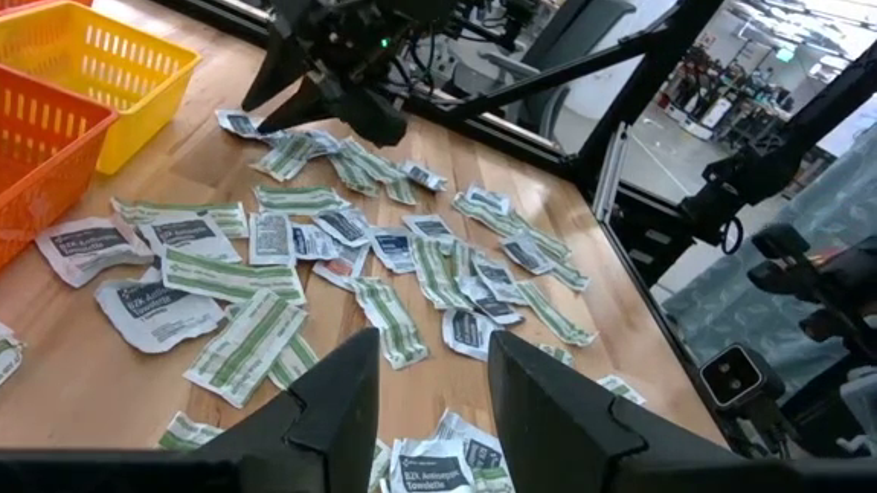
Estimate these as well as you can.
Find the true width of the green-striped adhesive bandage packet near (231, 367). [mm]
The width of the green-striped adhesive bandage packet near (231, 367) is 35 millimetres.
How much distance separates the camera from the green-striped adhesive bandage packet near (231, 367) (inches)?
From where the picture was taken, the green-striped adhesive bandage packet near (231, 367) is about 10.6 inches away.
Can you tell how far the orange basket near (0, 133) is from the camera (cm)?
The depth of the orange basket near (0, 133) is 30.9 centimetres.
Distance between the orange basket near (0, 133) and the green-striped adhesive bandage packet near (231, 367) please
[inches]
In the real scene, the orange basket near (0, 133) and the green-striped adhesive bandage packet near (231, 367) are separated by 8.5 inches, point to point.
